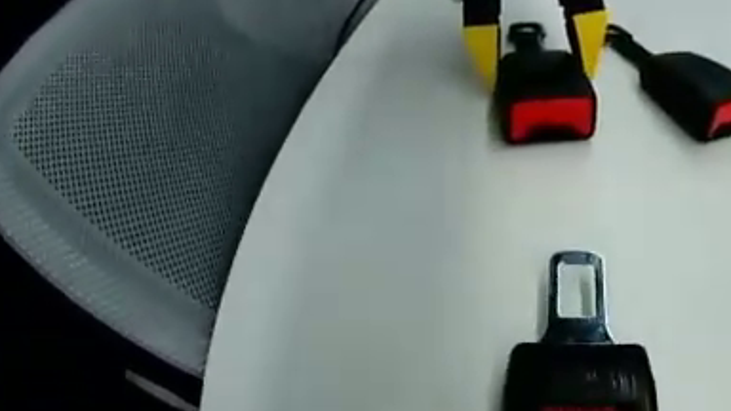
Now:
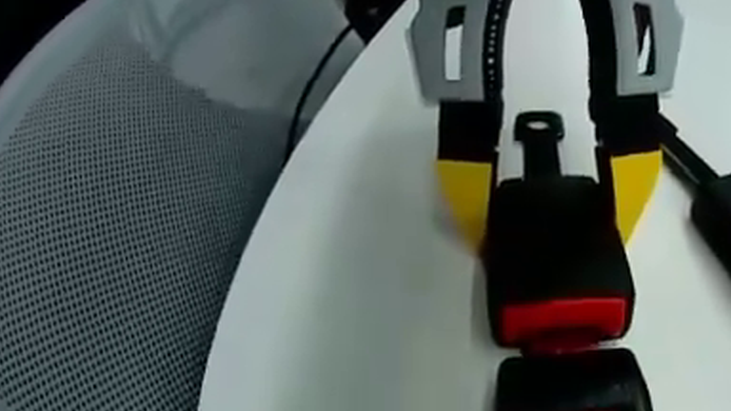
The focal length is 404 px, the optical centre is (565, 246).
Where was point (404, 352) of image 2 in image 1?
[430, 154]
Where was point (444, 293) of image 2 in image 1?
[460, 122]
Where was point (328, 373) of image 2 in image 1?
[370, 173]
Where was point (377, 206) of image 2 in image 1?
[407, 81]
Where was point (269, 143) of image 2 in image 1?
[308, 57]
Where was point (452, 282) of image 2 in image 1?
[465, 116]
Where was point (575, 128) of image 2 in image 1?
[555, 35]
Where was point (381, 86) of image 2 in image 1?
[401, 16]
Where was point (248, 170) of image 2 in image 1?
[292, 73]
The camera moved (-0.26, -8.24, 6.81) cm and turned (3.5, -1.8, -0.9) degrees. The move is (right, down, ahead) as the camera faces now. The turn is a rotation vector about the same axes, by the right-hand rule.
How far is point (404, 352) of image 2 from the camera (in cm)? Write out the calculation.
Same point in image 1: (430, 154)
Lens distortion: too large to triangulate
Depth ≈ 15.1 cm
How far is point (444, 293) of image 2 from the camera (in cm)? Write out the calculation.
Same point in image 1: (460, 122)
Lens distortion: too large to triangulate
Depth ≈ 16.9 cm
